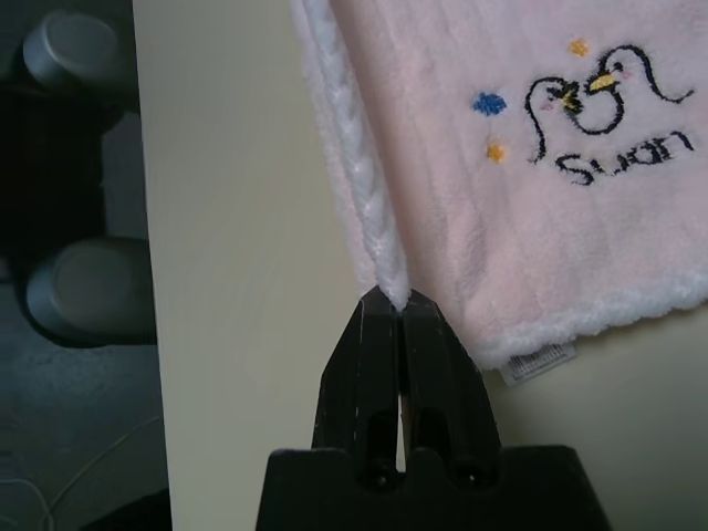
Pixel 631,509 lies at a distance from the small white label at pixel 535,363 of about 0.047 meters.
Pixel 464,462 lies at a distance from pixel 329,433 of about 0.023 meters.
The real-world distance between pixel 700,195 and pixel 614,300 is approximately 0.039 meters.
The distance from the camera to pixel 614,300 is 0.123 meters.
The distance between the lens and pixel 464,462 is 0.069 meters.
